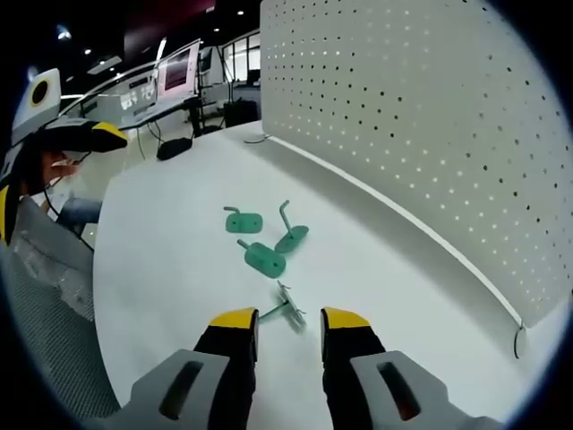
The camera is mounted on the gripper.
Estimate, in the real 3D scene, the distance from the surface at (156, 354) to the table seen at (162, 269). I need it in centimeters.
~9.6 cm

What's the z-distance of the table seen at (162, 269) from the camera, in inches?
~6.8 in

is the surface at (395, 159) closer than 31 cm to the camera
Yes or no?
yes

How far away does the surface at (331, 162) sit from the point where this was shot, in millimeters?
~312 mm

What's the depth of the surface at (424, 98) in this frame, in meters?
~0.138 m

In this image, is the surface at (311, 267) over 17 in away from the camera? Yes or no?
no

